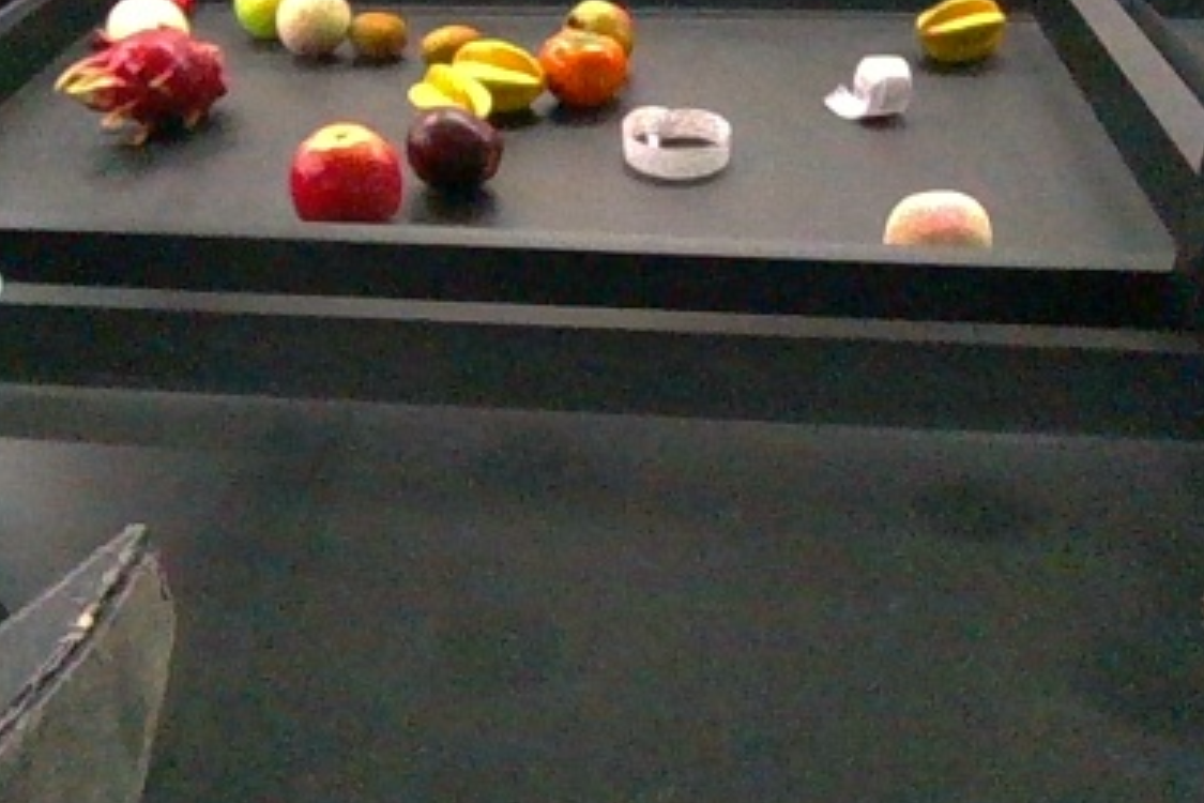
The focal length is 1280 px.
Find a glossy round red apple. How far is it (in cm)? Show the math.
Pixel: (451, 146)
Endpoints: (410, 138), (500, 161)
Span in the image = sqrt((500 - 410)**2 + (161 - 138)**2) = 93 px
Real span ~ 7.9 cm
Distance = focal length * real span / span in the image = 1280 * 7.9 / 93 = 108.7 cm
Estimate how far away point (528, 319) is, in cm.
81.2
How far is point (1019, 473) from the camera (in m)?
0.77
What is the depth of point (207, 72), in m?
1.21
